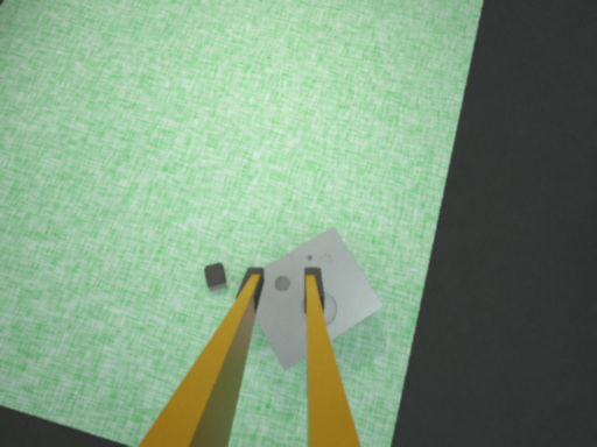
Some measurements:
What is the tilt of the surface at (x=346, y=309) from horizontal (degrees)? 0°
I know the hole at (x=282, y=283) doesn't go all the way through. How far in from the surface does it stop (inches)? 0.8 inches
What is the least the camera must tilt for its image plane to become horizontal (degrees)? 11°
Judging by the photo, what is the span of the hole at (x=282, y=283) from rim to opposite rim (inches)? 0.9 inches
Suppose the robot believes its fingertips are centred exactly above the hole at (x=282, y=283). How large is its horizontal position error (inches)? 0.5 inches
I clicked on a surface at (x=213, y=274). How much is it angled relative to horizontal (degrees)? 0°
